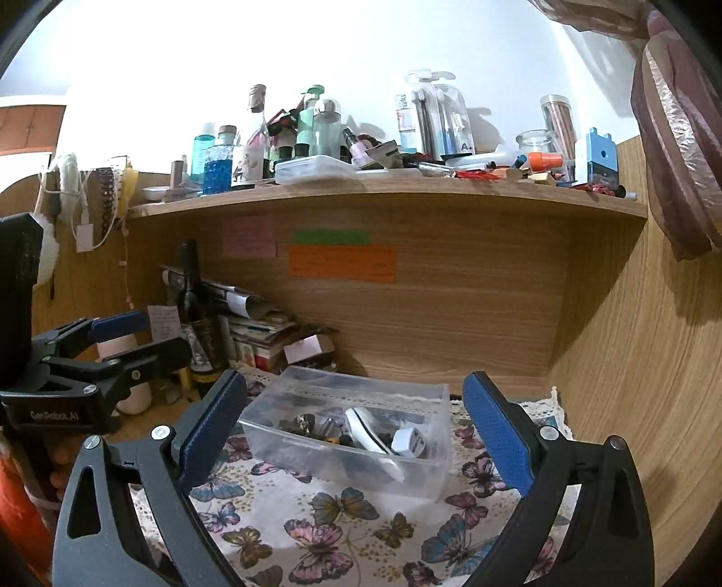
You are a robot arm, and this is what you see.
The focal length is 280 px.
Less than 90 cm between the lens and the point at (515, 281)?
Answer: Yep
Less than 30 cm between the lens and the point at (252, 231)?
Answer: Nope
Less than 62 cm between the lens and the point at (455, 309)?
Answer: Yep
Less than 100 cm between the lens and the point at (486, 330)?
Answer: Yep
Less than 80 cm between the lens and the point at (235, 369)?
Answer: Yep
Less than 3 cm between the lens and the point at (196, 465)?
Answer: Nope
